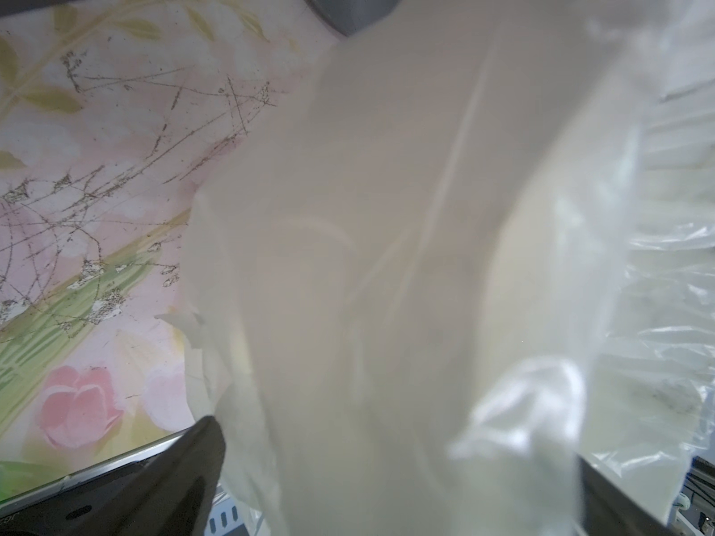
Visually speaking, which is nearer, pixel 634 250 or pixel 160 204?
pixel 634 250

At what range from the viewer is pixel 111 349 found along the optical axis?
0.258 m

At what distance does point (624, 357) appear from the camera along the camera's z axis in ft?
0.562

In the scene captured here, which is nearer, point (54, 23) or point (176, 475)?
point (176, 475)

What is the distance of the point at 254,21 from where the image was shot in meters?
0.273

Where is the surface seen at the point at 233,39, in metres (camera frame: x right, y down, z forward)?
(-0.109, -0.190, 0.267)

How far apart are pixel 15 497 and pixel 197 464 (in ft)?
0.971

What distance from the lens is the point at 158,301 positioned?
26.8 cm

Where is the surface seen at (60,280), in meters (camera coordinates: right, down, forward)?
(-0.225, 0.009, 0.235)

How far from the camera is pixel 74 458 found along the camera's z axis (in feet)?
0.849

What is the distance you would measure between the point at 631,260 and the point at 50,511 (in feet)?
1.472

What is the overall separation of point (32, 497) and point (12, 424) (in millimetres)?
60

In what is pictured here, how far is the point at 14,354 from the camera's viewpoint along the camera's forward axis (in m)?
0.230

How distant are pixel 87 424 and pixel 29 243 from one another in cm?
14.4

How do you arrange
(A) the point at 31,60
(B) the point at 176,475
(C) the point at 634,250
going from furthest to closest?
1. (A) the point at 31,60
2. (C) the point at 634,250
3. (B) the point at 176,475

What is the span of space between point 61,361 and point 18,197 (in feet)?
0.387

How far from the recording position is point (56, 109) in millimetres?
221

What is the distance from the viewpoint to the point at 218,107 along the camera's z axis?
0.269 meters

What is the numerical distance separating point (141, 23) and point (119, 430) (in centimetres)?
31.5

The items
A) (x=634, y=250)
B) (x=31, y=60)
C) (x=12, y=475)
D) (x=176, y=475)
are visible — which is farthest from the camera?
(x=12, y=475)

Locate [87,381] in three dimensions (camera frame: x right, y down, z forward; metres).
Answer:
(-0.220, 0.087, 0.254)

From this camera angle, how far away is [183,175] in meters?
0.264

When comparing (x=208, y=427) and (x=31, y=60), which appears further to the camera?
(x=31, y=60)
